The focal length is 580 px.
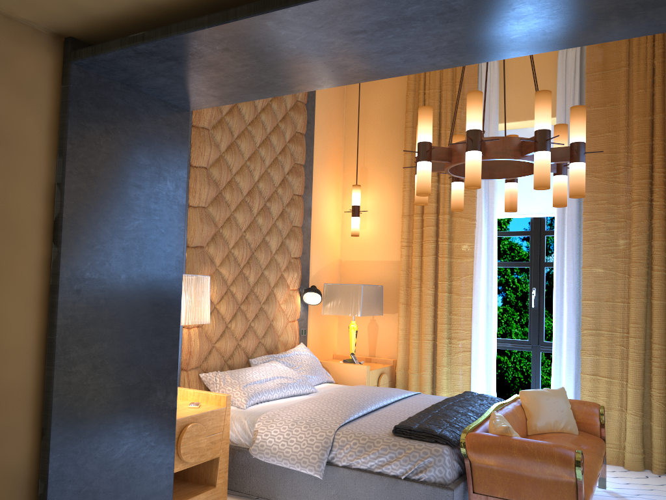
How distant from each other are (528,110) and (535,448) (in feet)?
11.4

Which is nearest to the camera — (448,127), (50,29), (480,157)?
(50,29)

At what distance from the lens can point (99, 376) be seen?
2074mm

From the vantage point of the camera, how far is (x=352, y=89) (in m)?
6.31

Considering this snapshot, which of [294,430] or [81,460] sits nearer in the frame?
[81,460]

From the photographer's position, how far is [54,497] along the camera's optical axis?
6.30ft

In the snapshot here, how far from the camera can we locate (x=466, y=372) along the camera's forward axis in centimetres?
537

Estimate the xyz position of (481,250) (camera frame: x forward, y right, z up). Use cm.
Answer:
(535, 138, 11)

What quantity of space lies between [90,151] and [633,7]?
5.70 ft

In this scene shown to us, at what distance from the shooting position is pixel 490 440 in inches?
121

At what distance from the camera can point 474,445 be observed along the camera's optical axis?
3103mm

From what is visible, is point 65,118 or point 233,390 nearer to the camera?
point 65,118

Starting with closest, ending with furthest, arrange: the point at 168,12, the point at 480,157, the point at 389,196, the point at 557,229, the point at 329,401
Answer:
the point at 168,12 → the point at 480,157 → the point at 329,401 → the point at 557,229 → the point at 389,196

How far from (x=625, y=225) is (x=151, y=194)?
403 cm

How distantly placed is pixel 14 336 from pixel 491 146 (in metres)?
2.59

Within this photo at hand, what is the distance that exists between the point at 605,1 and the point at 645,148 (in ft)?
12.3

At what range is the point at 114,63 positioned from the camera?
1.96 m

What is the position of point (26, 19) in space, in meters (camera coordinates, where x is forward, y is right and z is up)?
(1.85, -0.99, 0.78)

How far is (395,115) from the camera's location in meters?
6.04

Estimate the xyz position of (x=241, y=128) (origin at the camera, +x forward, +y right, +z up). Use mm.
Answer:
(4619, -732, 1069)

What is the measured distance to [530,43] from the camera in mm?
1707

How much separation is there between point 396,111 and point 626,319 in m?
2.99

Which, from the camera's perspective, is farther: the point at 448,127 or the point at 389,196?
the point at 389,196
